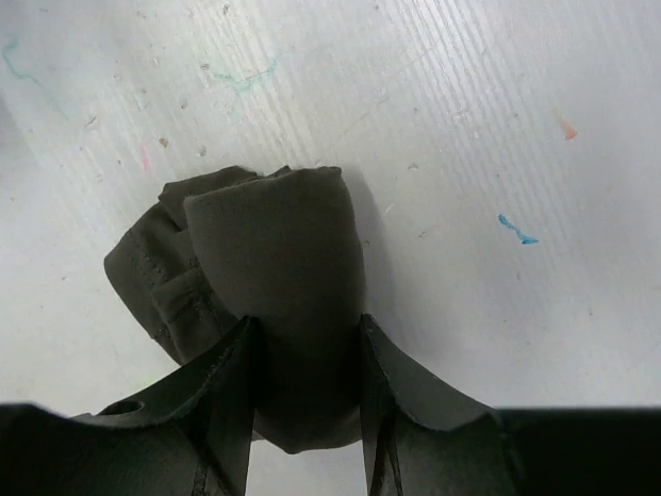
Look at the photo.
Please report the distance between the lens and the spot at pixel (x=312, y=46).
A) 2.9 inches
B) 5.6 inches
B) 5.6 inches
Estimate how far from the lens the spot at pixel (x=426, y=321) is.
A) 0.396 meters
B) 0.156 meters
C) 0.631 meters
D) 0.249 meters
B) 0.156 meters
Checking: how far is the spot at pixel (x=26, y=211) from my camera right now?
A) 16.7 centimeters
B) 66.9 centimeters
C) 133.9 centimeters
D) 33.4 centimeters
A) 16.7 centimeters
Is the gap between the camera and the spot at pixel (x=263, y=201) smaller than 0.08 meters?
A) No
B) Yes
A) No
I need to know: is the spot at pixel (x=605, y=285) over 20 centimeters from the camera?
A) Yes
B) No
B) No
